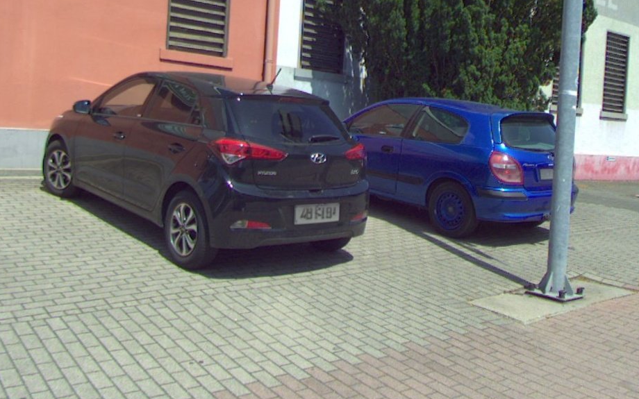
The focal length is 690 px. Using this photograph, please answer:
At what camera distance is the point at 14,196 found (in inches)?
275

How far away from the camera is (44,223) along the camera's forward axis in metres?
6.20

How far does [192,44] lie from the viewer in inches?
383

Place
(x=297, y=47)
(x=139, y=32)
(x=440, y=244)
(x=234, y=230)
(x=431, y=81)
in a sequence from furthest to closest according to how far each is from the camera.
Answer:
(x=297, y=47) → (x=431, y=81) → (x=139, y=32) → (x=440, y=244) → (x=234, y=230)

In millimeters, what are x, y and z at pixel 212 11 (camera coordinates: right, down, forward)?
(-1559, -2646, 9870)

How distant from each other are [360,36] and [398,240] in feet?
15.1

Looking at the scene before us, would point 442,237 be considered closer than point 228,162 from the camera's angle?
No

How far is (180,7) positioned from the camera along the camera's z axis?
31.6ft

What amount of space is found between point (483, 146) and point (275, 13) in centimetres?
464

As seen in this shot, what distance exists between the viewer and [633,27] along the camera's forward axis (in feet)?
60.3

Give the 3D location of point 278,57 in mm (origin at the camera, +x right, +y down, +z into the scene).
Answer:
(-647, -2155, 10724)

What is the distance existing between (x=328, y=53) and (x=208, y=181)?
6.75 meters

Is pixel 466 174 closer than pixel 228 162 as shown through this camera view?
No

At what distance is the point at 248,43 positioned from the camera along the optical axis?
33.7ft

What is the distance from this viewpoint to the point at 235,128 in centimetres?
530

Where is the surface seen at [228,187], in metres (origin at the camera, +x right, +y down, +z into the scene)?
(-0.69, -0.09, 5.22)

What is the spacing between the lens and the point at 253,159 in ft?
17.1

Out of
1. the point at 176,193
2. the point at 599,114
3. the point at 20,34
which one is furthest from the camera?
the point at 599,114

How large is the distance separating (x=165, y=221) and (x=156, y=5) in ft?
14.8

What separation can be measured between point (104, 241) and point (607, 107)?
51.2 ft

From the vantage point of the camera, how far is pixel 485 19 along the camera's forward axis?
9.48 metres

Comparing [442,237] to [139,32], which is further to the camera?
[139,32]

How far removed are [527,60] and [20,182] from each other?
23.5 ft
